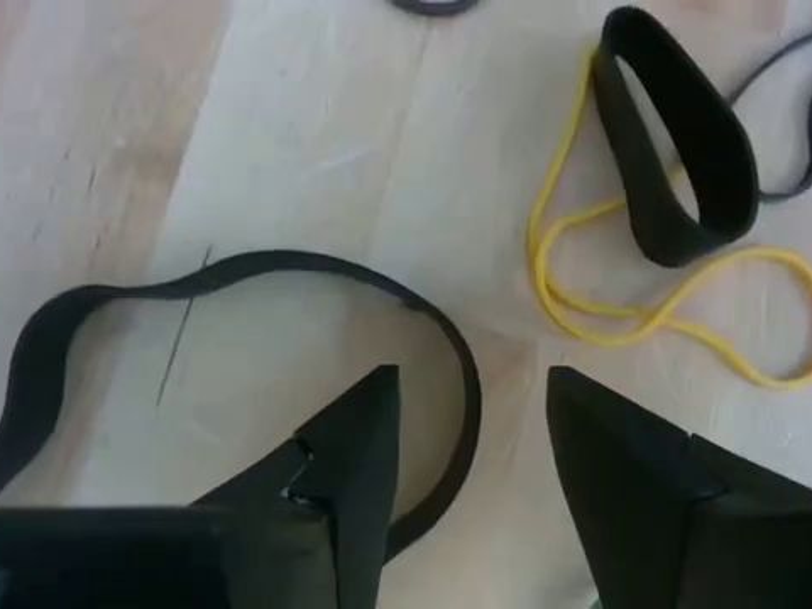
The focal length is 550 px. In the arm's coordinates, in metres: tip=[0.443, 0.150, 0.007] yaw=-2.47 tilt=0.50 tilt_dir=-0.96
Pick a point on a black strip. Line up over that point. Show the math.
Black strip: at (39, 356)
Where the gripper would land: (477, 394)
Gap right in the picture ≈ -0.093 m
Gap up in the picture ≈ 0.008 m
Picture right, in the arm's axes = (cos(yaw), sin(yaw)) = (cos(-2.47), sin(-2.47)) = (-0.783, -0.622)
Picture up, in the arm's axes = (-sin(yaw), cos(yaw)) = (0.622, -0.783)
Move = gap right × picture right + gap up × picture up = -0.093 × (-0.783, -0.622) + 0.008 × (0.622, -0.783) = (0.078, 0.052) m
Goal = tip + move = (0.443, 0.150) + (0.078, 0.052) = (0.521, 0.202) m
Length of the move = √(0.078² + 0.052²) = 0.094 m
Lined up before the move (within 0.02 m)? 0.094 ≥ 0.02, so no
